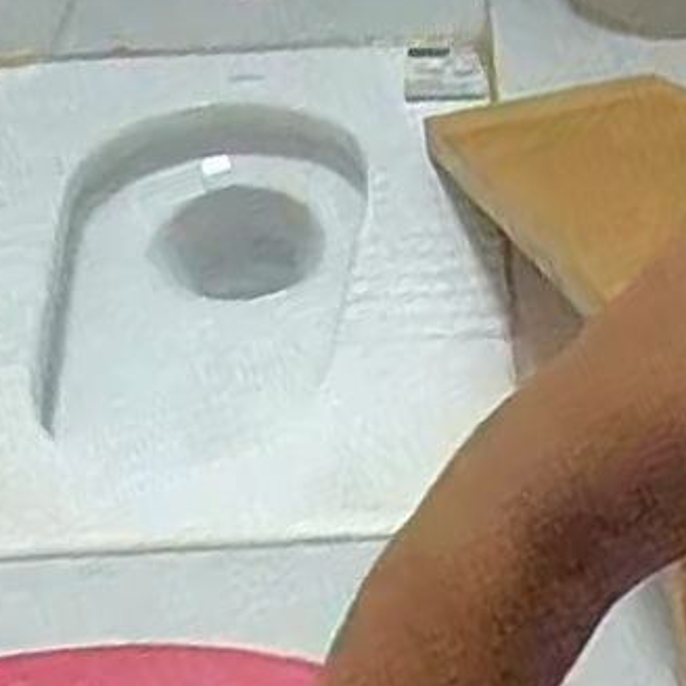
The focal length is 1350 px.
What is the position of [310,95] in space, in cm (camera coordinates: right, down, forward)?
(-3.0, -22.8, 124.0)

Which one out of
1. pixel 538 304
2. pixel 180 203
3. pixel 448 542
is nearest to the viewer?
pixel 448 542

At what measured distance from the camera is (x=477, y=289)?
955 millimetres

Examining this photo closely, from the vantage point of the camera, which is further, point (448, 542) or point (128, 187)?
point (128, 187)

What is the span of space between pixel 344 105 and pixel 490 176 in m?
0.30

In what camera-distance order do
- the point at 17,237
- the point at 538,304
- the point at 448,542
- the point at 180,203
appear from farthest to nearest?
1. the point at 180,203
2. the point at 17,237
3. the point at 538,304
4. the point at 448,542

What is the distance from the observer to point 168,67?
1.26 m

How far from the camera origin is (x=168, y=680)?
0.55 m

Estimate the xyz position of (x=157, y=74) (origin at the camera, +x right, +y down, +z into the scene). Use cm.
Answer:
(-17.0, -24.8, 125.4)

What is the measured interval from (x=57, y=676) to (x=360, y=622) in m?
0.17

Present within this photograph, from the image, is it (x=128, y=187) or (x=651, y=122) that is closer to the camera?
(x=651, y=122)

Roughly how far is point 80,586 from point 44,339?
0.34 meters

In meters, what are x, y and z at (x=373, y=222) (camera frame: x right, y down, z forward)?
(0.024, -0.095, 1.072)

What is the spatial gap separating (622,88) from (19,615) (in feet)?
1.97

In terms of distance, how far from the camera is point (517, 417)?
39.7 cm

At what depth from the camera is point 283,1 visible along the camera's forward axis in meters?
1.47

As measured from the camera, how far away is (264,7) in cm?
146.1

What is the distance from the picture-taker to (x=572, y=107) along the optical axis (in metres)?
1.05

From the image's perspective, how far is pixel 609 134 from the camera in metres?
1.01

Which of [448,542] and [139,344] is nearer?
[448,542]

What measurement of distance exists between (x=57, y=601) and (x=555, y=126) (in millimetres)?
510

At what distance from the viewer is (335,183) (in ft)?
4.21

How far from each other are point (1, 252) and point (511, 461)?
2.445 feet
